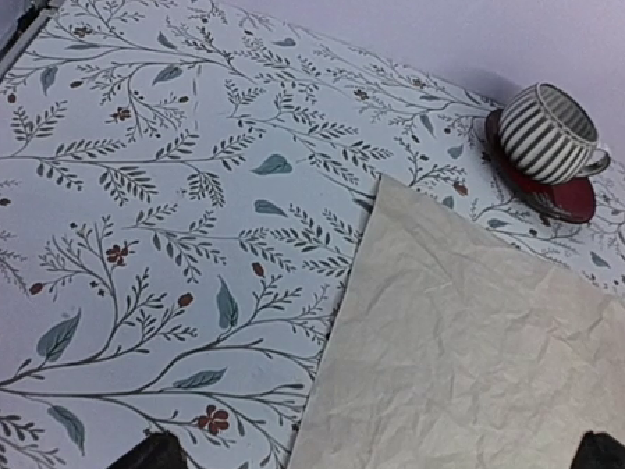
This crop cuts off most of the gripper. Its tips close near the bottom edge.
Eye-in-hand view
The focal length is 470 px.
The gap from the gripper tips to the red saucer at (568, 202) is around 438 millimetres.
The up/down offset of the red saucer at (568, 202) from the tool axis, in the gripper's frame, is 95 millimetres down.
